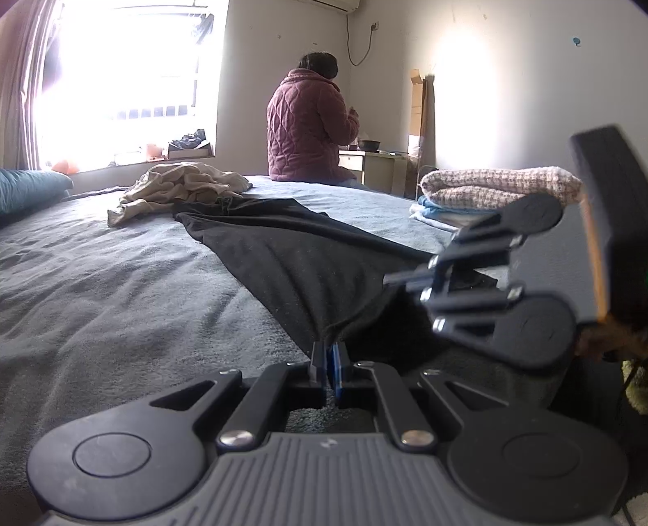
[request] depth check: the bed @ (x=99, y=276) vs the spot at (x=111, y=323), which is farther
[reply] The bed @ (x=99, y=276).
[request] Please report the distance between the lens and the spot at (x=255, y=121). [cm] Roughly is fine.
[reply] 220 cm.
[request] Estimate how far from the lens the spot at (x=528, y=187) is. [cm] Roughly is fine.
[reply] 40 cm.
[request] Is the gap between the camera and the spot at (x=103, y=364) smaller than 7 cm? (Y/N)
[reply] N.
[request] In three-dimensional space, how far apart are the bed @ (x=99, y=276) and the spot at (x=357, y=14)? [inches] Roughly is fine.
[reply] 120 in.
